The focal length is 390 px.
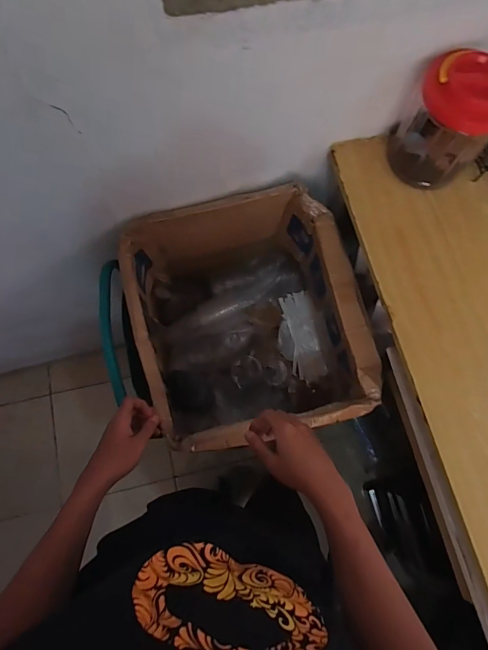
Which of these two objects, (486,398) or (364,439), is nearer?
(486,398)

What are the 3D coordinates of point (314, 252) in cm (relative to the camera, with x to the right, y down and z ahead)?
(15.0, -15.4, 83.9)

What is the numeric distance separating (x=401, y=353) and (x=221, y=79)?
1.620 feet

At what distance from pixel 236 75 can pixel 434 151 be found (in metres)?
0.335

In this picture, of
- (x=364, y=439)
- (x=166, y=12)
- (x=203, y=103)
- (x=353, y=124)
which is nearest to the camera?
(x=166, y=12)

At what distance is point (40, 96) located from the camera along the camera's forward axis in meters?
0.500

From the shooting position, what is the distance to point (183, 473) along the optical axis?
1460 millimetres

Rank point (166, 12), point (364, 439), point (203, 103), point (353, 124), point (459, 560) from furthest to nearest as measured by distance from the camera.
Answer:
1. point (364, 439)
2. point (353, 124)
3. point (459, 560)
4. point (203, 103)
5. point (166, 12)

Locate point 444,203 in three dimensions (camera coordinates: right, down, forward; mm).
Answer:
(369, -223, 722)

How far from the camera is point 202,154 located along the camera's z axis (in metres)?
0.654

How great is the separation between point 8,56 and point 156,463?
47.75 inches

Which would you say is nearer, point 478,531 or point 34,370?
point 478,531

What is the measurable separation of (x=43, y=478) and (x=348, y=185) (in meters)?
1.392

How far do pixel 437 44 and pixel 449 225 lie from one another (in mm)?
283

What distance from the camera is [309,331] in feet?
3.576

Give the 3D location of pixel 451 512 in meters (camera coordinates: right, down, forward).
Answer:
(0.323, 0.292, 0.613)

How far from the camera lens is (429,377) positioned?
63.4 cm

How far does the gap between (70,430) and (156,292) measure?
30.90 inches

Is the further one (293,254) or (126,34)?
(293,254)

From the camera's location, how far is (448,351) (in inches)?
25.65

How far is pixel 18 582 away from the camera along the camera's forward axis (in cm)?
43.8

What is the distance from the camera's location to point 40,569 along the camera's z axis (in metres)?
0.456

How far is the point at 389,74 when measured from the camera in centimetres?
63.0
